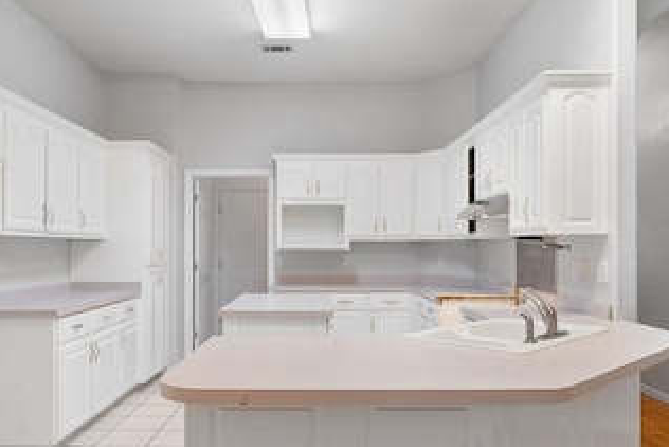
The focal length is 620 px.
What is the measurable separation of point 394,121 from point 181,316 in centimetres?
294

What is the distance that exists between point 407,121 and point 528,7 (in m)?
2.10

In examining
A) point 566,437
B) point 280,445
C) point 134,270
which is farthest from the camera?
point 134,270

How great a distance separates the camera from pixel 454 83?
246 inches

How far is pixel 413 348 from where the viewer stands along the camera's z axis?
7.09 ft

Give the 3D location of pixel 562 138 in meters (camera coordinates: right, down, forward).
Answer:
(1.14, -0.42, 3.13)

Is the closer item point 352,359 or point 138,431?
point 352,359

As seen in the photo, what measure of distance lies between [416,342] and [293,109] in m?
4.41

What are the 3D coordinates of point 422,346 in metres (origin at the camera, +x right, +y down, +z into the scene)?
(0.31, 0.44, 2.20)

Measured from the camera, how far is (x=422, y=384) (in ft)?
5.37

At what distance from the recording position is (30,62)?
4.50 meters

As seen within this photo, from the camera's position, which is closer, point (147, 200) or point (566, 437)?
point (566, 437)

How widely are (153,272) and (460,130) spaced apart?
3.27 metres

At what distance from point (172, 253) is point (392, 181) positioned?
2242mm

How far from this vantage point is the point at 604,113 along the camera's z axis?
310cm

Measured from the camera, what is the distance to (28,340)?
3513mm

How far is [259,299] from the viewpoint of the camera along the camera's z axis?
4251mm

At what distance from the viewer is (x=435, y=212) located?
231 inches

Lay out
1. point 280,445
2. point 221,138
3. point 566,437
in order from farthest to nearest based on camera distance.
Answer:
point 221,138, point 566,437, point 280,445

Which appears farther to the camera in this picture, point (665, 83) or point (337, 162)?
point (337, 162)

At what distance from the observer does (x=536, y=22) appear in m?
4.27

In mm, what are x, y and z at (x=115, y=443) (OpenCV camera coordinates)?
(-1388, 1395, 3812)

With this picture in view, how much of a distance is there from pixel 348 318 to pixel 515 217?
245 centimetres
